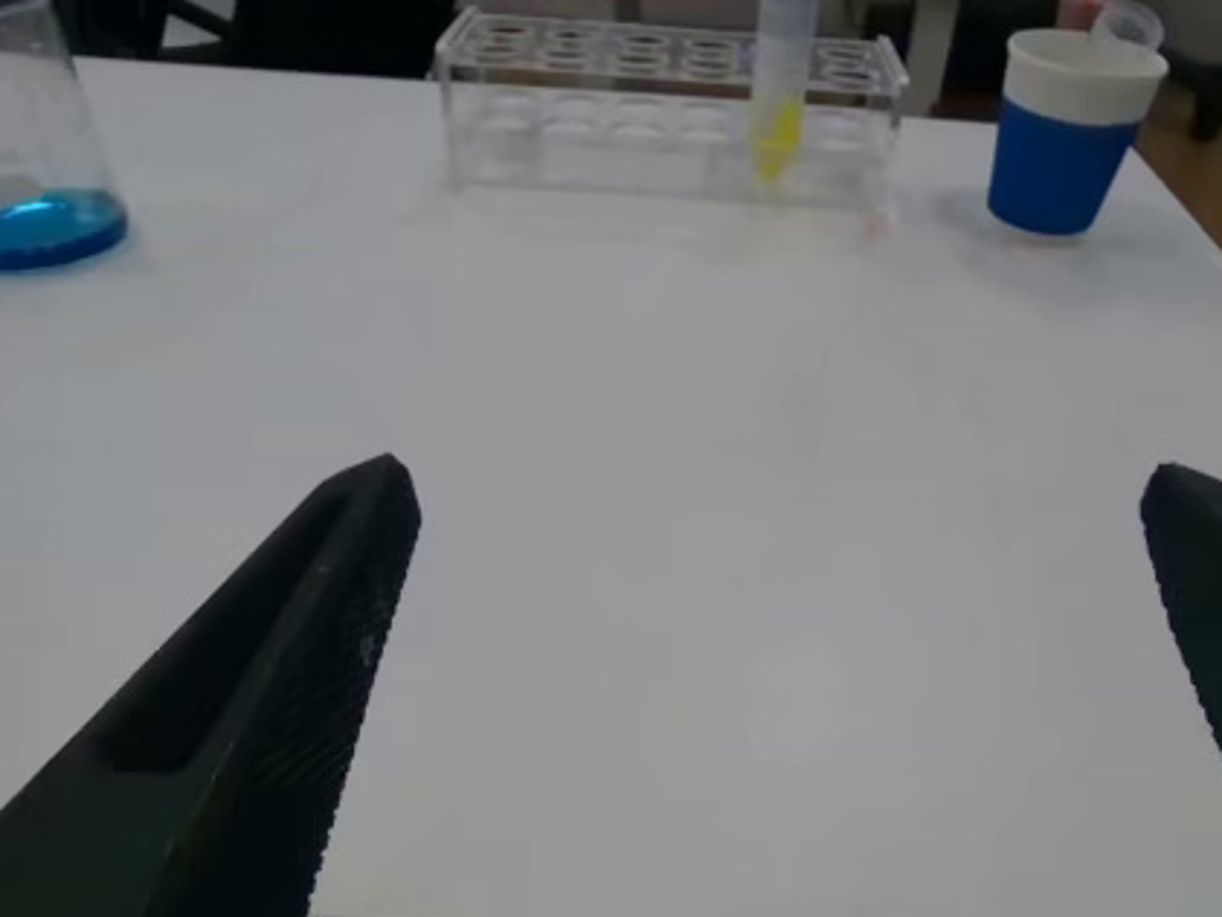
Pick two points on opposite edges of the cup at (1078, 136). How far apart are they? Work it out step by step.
True span ≈ 6.6 cm
Endpoints: (1001, 121), (1129, 147)
Span in the image = sqrt((1129 - 1001)^2 + (147 - 121)^2) = 131 px
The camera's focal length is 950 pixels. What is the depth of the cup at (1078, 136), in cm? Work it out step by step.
Distance from the camera = focal length * true span / span in the image = 950 * 6.6 / 131 = 47.9 cm
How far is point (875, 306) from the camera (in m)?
0.45
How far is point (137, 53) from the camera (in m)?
1.09
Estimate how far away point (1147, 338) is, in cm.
44.5
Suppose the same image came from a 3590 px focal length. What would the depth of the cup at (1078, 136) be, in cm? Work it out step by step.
Distance from the camera = focal length * true span / span in the image = 3590 * 6.6 / 131 = 180.9 cm
